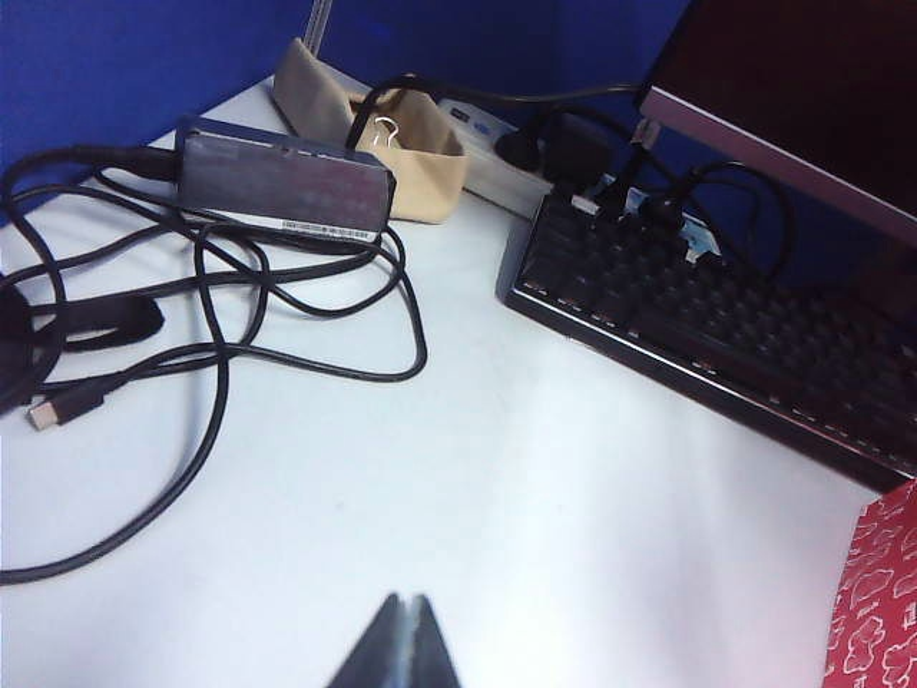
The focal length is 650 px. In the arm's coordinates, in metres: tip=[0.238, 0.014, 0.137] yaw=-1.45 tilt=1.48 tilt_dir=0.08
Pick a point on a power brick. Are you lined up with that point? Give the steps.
Power brick: at (280, 185)
Going straight down, the gripper lands: below the image
Error right in the image ≈ -0.071 m
Error up in the image ≈ 0.269 m
Image right, in the arm's axes = (cos(yaw), sin(yaw)) = (cos(-1.45), sin(-1.45)) = (0.121, -0.993)
Image up, in the arm's axes = (-sin(yaw), cos(yaw)) = (0.993, 0.121)
Move = error right × image right + error up × image up = -0.071 × (0.121, -0.993) + 0.269 × (0.993, 0.121) = (0.259, 0.103) m
Target = tip + move = (0.238, 0.014) + (0.259, 0.103) = (0.497, 0.117) m
Length of the move = √(0.259² + 0.103²) = 0.279 m
Lined up (within 0.02 m)? 0.279 ≥ 0.02, so no
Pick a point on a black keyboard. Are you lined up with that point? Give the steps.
Black keyboard: at (717, 323)
Going straight down, the gripper lands: below the image
Error right in the image ≈ 0.215 m
Error up in the image ≈ 0.311 m
Image right, in the arm's axes = (cos(yaw), sin(yaw)) = (cos(-1.45), sin(-1.45)) = (0.121, -0.993)
Image up, in the arm's axes = (-sin(yaw), cos(yaw)) = (0.993, 0.121)
Move = error right × image right + error up × image up = 0.215 × (0.121, -0.993) + 0.311 × (0.993, 0.121) = (0.335, -0.176) m
Target = tip + move = (0.238, 0.014) + (0.335, -0.176) = (0.573, -0.162) m
Length of the move = √(0.335² + (-0.176)²) = 0.378 m
Lined up (within 0.02 m)? 0.378 ≥ 0.02, so no
